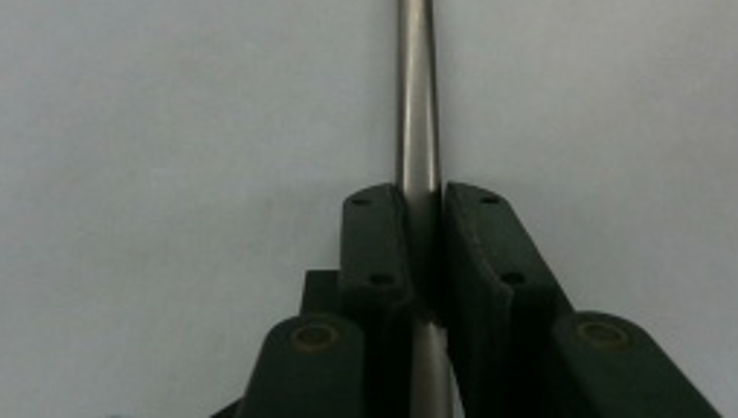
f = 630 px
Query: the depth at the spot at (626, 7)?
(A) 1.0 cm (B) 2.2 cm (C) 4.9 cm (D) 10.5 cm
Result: (D) 10.5 cm
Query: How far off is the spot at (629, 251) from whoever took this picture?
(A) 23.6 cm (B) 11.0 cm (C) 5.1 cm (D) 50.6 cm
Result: (B) 11.0 cm
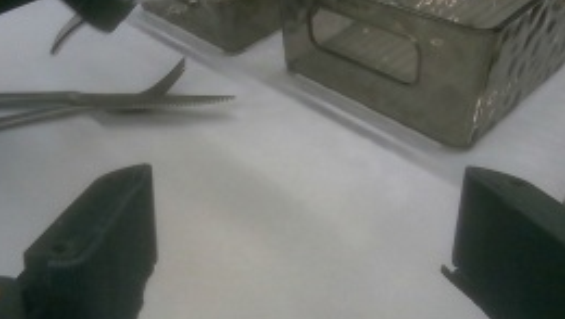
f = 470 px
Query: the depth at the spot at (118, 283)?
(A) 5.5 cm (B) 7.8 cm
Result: (B) 7.8 cm
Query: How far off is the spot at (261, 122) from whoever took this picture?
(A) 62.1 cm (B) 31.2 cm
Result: (B) 31.2 cm
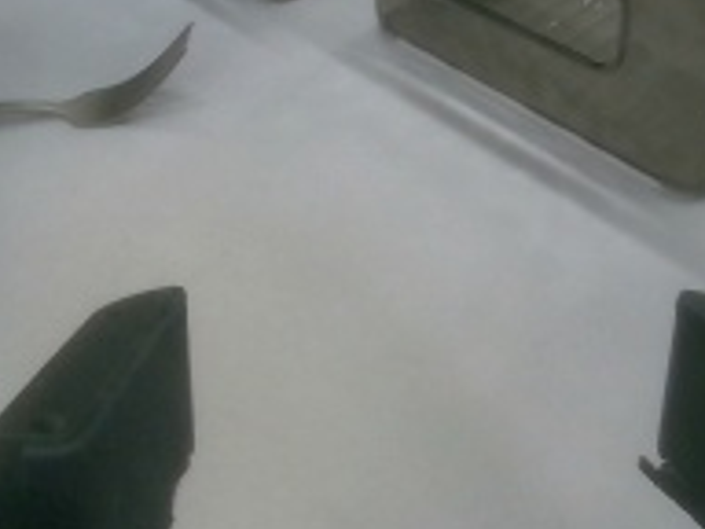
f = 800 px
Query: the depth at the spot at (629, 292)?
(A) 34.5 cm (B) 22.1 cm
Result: (B) 22.1 cm
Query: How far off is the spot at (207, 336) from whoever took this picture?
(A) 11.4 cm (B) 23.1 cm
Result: (B) 23.1 cm
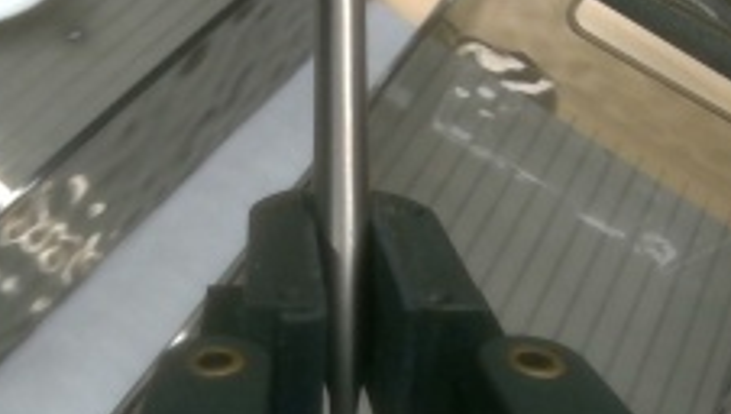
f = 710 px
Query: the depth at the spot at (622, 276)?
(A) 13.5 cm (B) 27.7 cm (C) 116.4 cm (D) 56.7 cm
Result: (B) 27.7 cm
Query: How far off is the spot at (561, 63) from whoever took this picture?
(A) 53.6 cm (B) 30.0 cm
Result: (B) 30.0 cm
